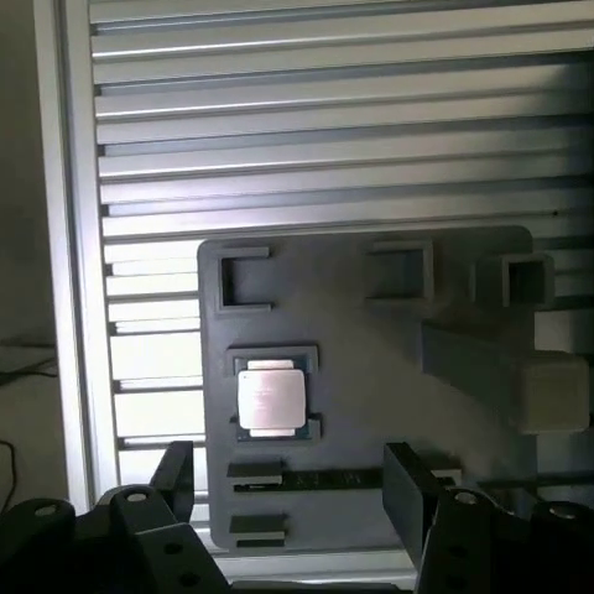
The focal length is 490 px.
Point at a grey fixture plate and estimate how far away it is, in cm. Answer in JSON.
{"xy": [376, 371], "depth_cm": 31.2}
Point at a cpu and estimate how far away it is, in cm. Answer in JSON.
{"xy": [271, 400], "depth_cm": 29.9}
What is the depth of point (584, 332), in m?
0.31
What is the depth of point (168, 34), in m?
0.31
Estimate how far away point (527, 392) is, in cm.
17.3
